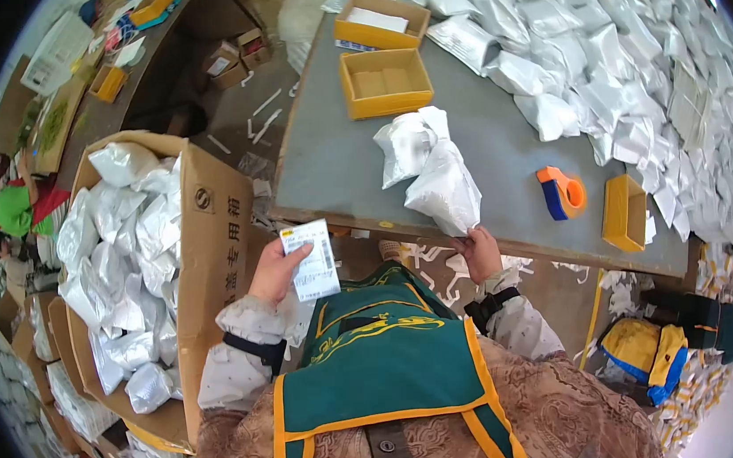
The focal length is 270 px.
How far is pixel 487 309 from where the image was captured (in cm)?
44.5

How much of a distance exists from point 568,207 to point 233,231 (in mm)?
866

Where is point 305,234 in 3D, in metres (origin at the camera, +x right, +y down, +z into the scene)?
(-0.100, 0.009, 0.435)

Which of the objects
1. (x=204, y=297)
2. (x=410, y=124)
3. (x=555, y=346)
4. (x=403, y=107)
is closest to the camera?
(x=555, y=346)

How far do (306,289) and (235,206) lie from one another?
1.042ft

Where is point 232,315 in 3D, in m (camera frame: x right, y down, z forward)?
(-0.200, 0.125, 0.352)

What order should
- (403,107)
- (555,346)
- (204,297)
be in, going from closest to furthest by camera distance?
(555,346)
(204,297)
(403,107)

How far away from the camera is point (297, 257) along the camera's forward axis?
42.2 centimetres

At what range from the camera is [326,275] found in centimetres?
45.4

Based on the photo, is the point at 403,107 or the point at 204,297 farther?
the point at 403,107

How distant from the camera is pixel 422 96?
1.977 ft

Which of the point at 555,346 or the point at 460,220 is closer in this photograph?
the point at 555,346

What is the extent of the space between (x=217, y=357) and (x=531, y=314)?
48.5 centimetres

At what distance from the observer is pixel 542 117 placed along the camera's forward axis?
0.56m

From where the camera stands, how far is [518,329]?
14.49 inches

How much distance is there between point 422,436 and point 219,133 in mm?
1716

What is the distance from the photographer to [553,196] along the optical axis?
60.1cm

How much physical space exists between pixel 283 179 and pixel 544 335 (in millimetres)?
613

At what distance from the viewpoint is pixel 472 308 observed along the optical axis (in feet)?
1.55

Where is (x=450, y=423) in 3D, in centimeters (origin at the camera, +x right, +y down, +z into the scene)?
(5.9, 14.0, 15.2)

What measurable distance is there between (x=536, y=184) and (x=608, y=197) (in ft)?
1.04

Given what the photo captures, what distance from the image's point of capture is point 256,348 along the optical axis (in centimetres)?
36.1

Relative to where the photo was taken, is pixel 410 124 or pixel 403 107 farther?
pixel 403 107
